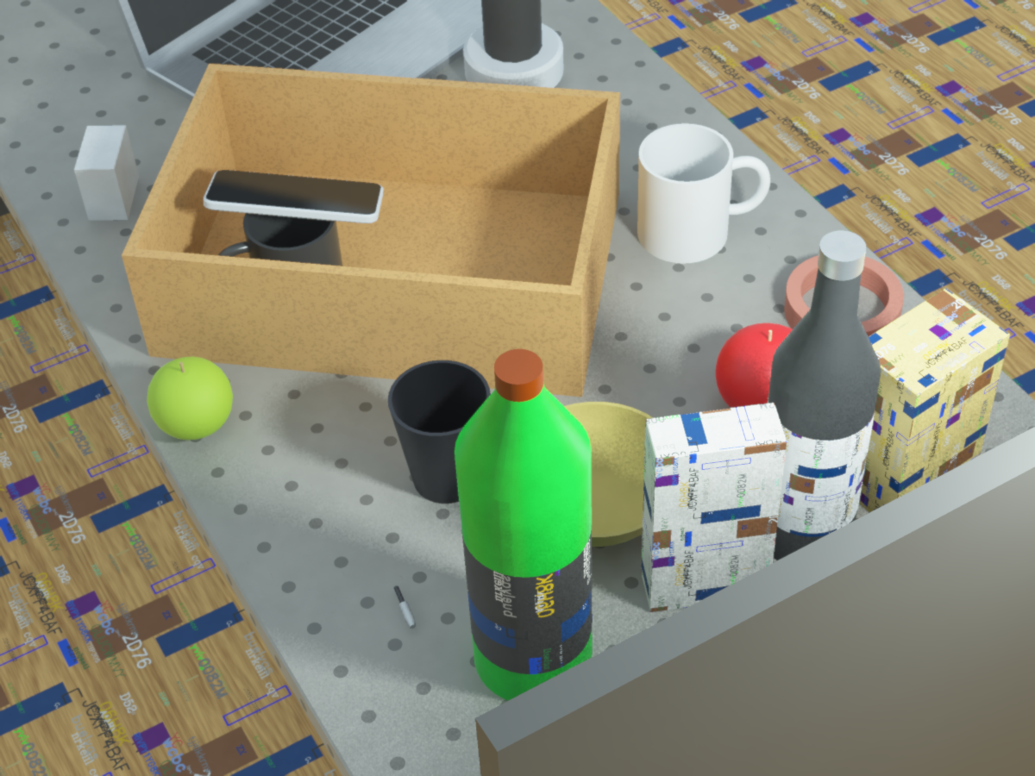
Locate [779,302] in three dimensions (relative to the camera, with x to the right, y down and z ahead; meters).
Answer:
(0.231, -0.076, 1.534)

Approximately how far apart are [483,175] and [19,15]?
591mm

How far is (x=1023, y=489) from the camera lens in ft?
2.864

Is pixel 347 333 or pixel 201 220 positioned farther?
pixel 201 220

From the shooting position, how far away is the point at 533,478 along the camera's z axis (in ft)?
3.567

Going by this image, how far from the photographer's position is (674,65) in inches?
112.08

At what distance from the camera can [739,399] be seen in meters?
1.401

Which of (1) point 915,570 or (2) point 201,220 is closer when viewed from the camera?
(1) point 915,570

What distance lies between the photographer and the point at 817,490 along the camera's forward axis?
126.7cm

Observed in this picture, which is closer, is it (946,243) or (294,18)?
(294,18)

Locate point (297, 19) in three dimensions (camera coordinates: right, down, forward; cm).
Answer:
(-23.1, -38.7, 182.6)

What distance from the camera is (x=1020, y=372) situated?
235.8 centimetres

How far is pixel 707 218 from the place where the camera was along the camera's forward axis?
1.538m

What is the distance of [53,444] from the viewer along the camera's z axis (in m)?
2.332

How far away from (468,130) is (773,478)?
535 millimetres

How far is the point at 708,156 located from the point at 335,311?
1.244 ft

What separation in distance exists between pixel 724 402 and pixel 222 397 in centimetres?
41.5
